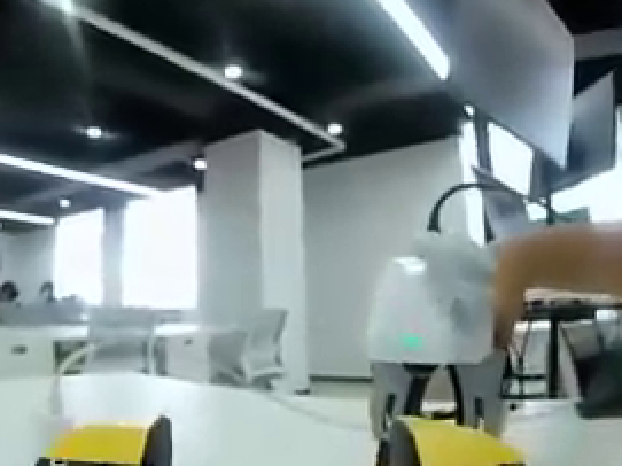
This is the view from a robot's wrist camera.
### Work out how far the spot at column 187, row 131 is from the camera's viewpoint. Use feet. Answer in JSON.
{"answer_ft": 16}

### Work out how far the spot at column 177, row 200 is from the camera's viewpoint. Use feet. Answer in JSON.
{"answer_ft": 19}

### Work out how far the spot at column 14, row 1 is from the camera's viewpoint. Use feet. Answer in JSON.
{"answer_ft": 8}

### Work out how far the spot at column 223, row 425 is from the camera's viewpoint. Use feet. Answer in JSON.
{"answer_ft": 2}

### Work out how far the spot at column 315, row 1 is from the camera's viewpoint. Use feet. Answer in JSON.
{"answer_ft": 10}

### Work out how far the spot at column 595, row 258 is from the camera's viewpoint. Use feet. Answer in JSON.
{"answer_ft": 1}

